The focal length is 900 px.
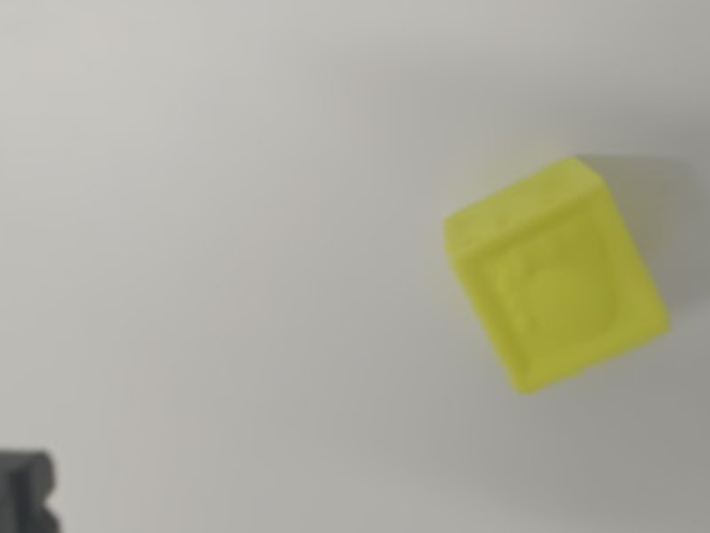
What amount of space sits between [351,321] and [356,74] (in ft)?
0.300

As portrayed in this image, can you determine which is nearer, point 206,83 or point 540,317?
point 540,317

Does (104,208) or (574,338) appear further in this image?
(104,208)

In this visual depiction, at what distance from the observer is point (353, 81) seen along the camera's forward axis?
0.319 meters

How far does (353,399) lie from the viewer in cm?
34.9

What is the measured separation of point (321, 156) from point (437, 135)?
0.140 ft

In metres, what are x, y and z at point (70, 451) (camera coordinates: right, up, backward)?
(-0.109, -0.071, -0.363)

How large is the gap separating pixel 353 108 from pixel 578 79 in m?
0.080

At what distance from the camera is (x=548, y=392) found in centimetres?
34.3

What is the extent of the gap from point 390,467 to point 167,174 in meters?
0.140

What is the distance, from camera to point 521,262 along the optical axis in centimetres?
28.4

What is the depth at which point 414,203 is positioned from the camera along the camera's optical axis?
1.077 ft

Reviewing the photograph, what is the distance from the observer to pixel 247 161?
0.329m

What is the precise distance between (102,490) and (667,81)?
0.264 m

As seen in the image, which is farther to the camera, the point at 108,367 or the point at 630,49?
the point at 108,367

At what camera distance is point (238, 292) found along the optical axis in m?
0.341

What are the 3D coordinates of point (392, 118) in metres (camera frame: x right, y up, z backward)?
(0.013, 0.053, -0.321)

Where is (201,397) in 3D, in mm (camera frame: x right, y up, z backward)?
(-58, -50, -353)

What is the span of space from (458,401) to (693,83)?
0.476ft

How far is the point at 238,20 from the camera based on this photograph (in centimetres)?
31.7

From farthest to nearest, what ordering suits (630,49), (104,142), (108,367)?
(108,367) → (104,142) → (630,49)

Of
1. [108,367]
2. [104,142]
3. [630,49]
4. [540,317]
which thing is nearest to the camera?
[540,317]

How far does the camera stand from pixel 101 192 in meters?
0.336
